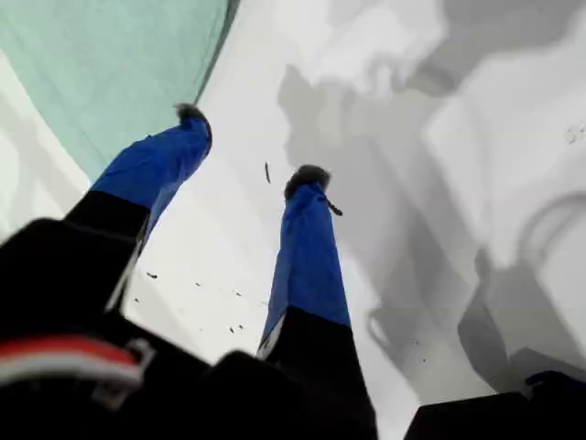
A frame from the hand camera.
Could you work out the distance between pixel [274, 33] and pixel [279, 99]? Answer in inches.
1.2 in
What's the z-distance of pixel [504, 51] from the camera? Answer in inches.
6.5 in
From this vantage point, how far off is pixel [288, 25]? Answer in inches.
8.1 in
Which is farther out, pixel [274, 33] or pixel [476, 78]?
pixel [274, 33]
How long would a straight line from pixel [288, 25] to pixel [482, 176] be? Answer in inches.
4.2 in
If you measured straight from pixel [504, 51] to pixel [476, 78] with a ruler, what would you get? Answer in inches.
0.5 in
